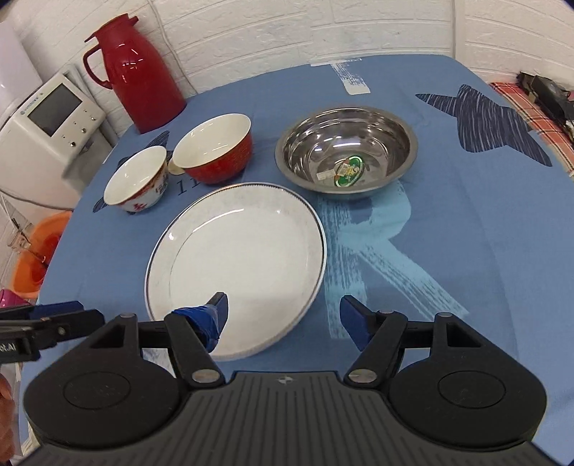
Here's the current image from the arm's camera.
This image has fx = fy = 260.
**Point to a white bowl, then give the depth in mm.**
138,179, 371mm

**Point to the steel bowl, then give the depth in mm.**
346,154, 299mm

**Give the depth of the red jug @ 138,68 relative to the camera. Answer in mm.**
436

**What distance separates the table @ 484,251 from the camera in mm?**
199

**Depth to the spot at pixel 265,162, please. Answer in mm.**
341

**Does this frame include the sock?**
No.

